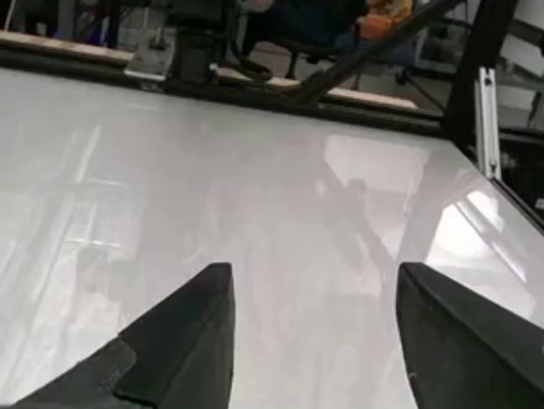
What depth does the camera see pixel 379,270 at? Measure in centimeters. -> 47 centimeters.
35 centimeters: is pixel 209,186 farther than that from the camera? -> Yes.
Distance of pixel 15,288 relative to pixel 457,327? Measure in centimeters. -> 33 centimeters.
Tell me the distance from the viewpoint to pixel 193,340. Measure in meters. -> 0.07 meters.
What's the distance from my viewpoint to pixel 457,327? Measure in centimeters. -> 8 centimeters.
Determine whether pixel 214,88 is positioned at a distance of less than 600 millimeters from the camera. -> No.
